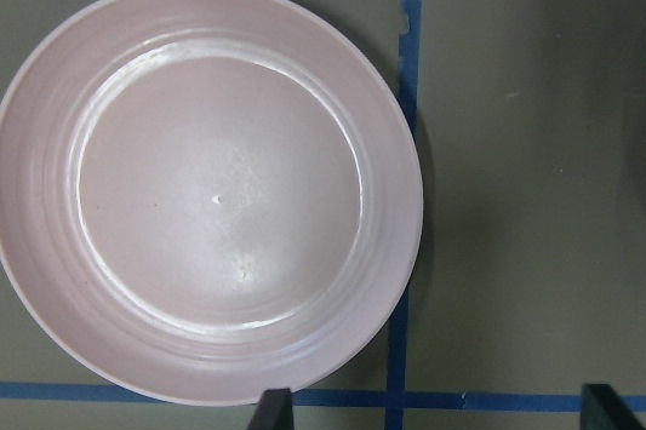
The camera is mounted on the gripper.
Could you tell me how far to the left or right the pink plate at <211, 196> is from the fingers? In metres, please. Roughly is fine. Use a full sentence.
The lateral move that lines the hand up with the pink plate at <211, 196> is 0.10 metres to the left.
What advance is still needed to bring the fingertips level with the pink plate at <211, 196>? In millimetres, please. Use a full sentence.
Along where the gripper points, the separation between its tips and the pink plate at <211, 196> is 131 millimetres.
